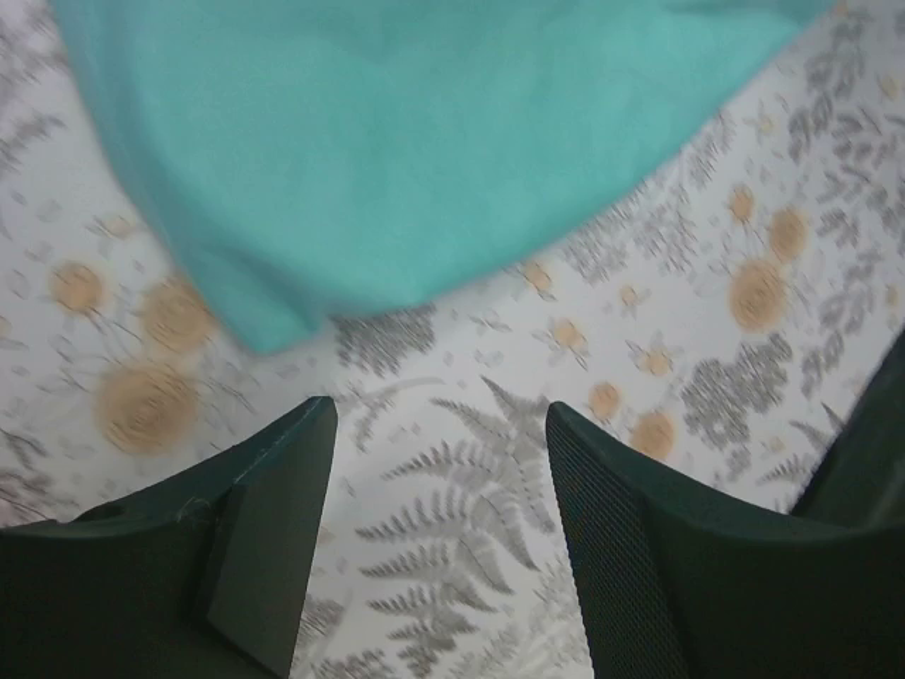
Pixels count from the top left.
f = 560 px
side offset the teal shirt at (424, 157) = left 7 mm
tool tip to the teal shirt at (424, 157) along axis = 133 mm
